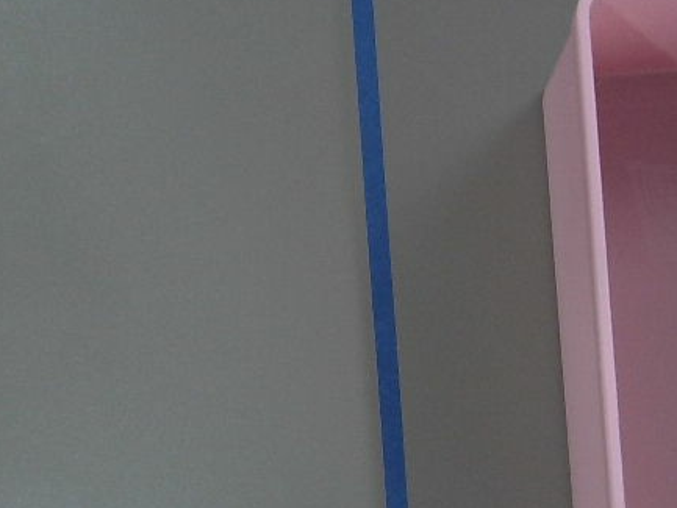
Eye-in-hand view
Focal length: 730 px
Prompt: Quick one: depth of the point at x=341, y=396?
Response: 34.0 centimeters

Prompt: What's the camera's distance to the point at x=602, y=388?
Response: 23.1 centimeters

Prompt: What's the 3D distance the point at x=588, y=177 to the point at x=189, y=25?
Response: 20.6 centimeters

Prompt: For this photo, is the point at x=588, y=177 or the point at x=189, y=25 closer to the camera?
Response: the point at x=588, y=177

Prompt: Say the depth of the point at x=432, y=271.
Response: 33.8 centimeters

